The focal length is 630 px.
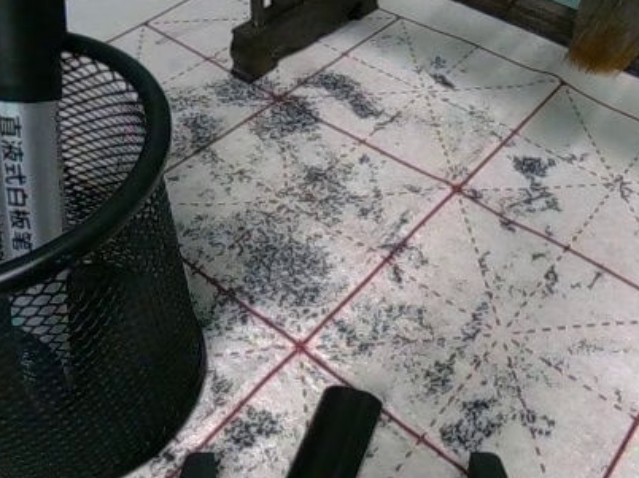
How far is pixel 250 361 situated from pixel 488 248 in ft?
0.34

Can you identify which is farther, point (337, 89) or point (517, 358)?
point (337, 89)

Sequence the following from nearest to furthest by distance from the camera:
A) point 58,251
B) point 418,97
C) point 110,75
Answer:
1. point 58,251
2. point 110,75
3. point 418,97

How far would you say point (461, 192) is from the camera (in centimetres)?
26.3

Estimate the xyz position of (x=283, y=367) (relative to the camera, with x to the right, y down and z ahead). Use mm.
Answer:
(-12, 43, 206)

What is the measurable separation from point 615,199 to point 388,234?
10.0 centimetres

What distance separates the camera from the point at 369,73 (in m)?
0.32

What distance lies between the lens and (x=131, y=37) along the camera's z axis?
1.100 ft

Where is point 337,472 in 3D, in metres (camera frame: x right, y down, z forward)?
(0.005, 0.063, 0.164)

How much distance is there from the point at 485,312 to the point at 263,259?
3.30 inches

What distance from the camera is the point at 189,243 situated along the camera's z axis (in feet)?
0.79

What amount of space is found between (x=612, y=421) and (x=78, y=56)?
19.0cm

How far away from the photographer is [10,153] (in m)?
0.15

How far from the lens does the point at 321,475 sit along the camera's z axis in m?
0.16

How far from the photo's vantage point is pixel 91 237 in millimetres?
116

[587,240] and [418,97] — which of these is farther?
[418,97]

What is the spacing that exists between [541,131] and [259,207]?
137 mm

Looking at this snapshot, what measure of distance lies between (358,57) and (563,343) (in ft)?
0.60

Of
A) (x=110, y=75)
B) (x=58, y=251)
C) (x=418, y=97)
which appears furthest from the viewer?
(x=418, y=97)

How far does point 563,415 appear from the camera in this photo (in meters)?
0.20

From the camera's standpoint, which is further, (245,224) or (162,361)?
(245,224)

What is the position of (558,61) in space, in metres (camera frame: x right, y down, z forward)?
(0.124, -0.092, 0.330)

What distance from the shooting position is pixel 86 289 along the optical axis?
13.1 centimetres
